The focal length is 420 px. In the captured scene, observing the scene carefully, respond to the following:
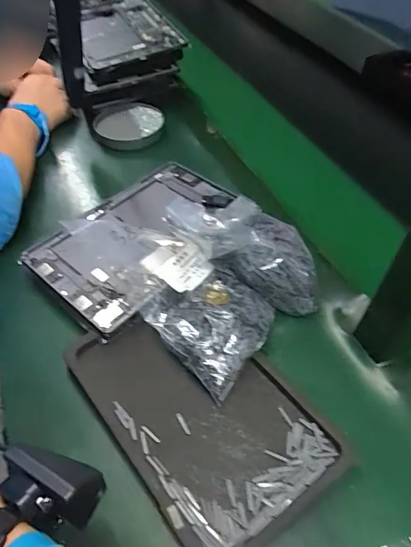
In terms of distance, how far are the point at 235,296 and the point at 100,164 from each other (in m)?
0.383

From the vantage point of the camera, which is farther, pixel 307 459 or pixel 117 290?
pixel 117 290

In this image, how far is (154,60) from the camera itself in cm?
71.8

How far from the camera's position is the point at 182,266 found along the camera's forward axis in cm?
43.1

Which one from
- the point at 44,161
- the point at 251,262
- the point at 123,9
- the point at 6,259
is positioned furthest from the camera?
the point at 123,9

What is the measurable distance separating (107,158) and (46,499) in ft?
1.793

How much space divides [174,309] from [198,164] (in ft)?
0.989

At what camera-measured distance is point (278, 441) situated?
13.82 inches

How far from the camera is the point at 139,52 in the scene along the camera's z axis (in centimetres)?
71.6

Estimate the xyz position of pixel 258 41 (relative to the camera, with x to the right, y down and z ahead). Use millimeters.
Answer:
(120, -528, 1010)

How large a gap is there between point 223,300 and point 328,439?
153 mm

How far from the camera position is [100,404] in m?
0.373

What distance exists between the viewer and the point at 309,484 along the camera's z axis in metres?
0.326

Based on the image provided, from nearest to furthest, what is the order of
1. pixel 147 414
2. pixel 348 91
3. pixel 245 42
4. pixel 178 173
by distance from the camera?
pixel 147 414 → pixel 178 173 → pixel 348 91 → pixel 245 42

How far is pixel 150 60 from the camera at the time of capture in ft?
2.355

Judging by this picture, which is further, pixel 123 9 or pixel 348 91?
pixel 348 91

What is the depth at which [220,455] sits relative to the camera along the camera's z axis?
345 mm

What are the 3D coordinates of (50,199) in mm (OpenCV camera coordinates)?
(-239, -113, 638)

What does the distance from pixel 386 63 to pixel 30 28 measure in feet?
2.173

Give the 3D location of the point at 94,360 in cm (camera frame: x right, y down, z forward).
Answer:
(-10.9, 8.6, 39.6)

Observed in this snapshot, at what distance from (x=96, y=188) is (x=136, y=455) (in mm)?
450

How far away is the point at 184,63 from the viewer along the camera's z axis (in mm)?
735

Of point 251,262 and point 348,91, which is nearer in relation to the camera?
point 251,262
